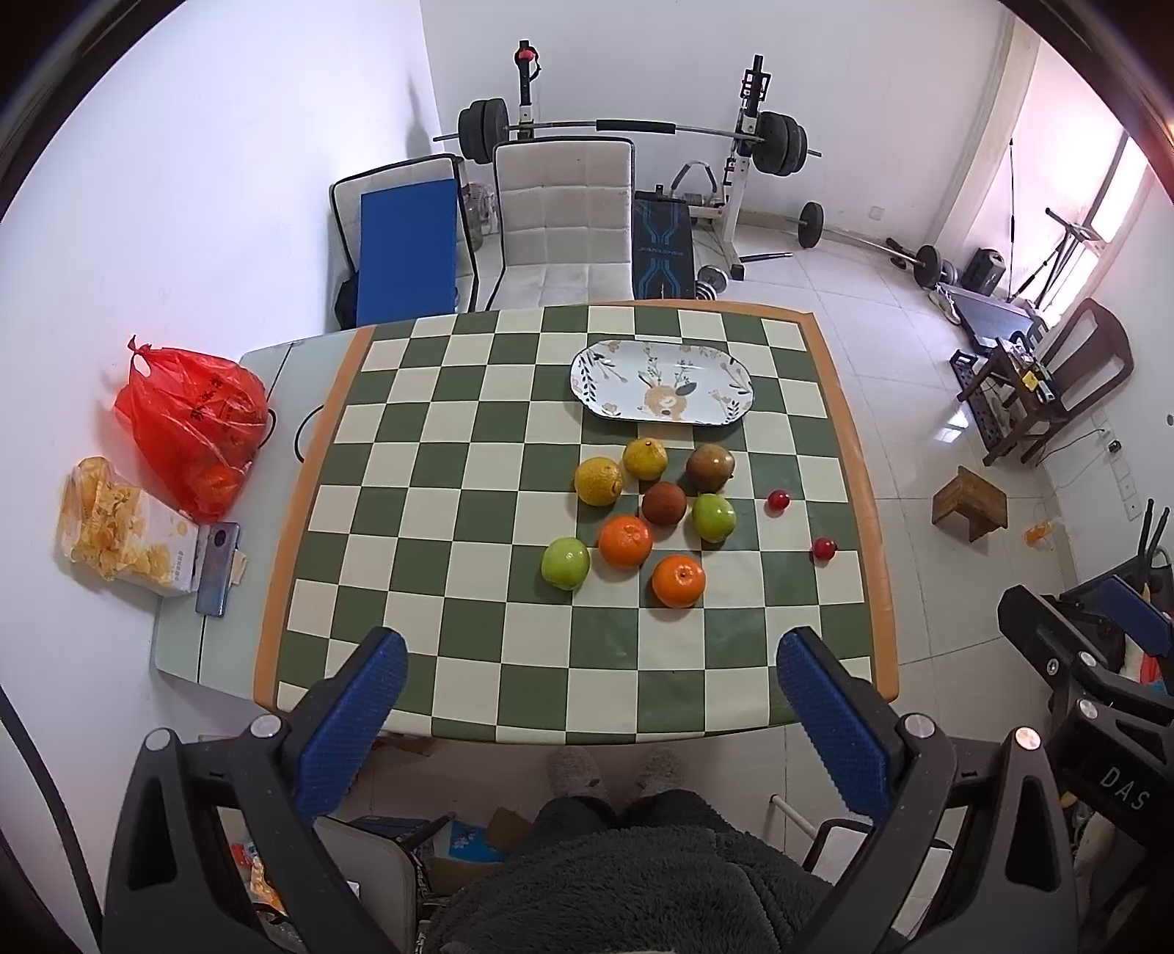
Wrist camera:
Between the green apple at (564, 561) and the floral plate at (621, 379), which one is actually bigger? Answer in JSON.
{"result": "floral plate"}
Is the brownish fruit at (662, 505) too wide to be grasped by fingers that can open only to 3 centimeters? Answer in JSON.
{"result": true}
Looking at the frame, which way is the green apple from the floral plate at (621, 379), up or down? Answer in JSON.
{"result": "down"}
